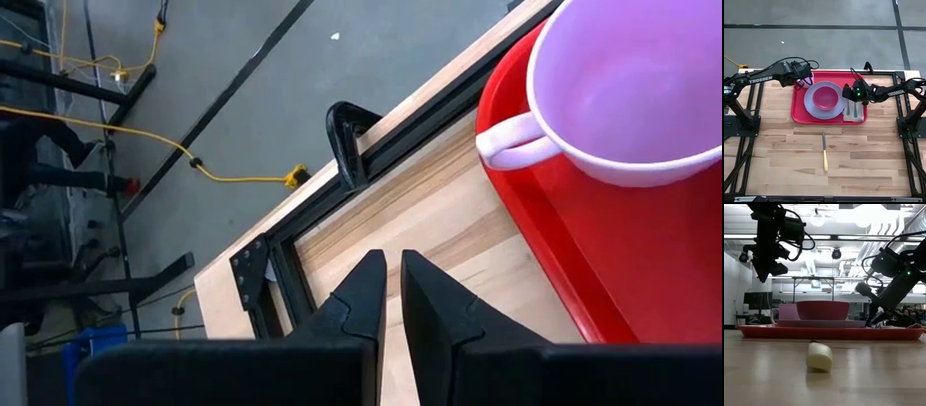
Prompt: If you want to line up with the lavender mug at x=632, y=91, is it a left or a right move?
a) left b) right
Response: b)

Prompt: Is the gripper going to be short of the lavender mug at x=632, y=91 even after moving 8 inches in the direction it points?
a) No b) Yes
Response: a)

